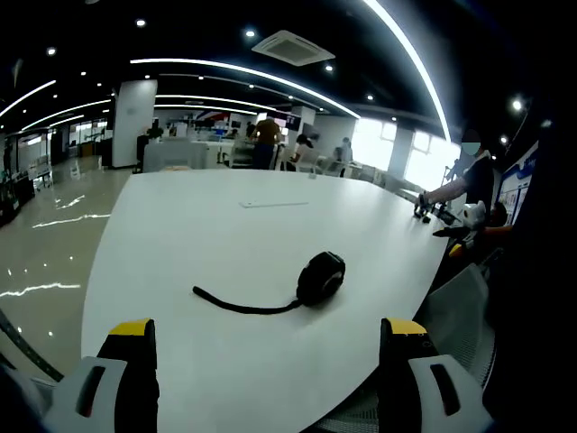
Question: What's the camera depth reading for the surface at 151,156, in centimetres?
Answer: 98.1 centimeters

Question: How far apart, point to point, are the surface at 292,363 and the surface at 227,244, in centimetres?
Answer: 29.7 centimeters

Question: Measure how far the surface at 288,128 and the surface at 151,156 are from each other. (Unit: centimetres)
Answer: 340.4 centimeters

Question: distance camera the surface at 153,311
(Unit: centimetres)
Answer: 22.9 centimeters

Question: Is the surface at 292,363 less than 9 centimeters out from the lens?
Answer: No

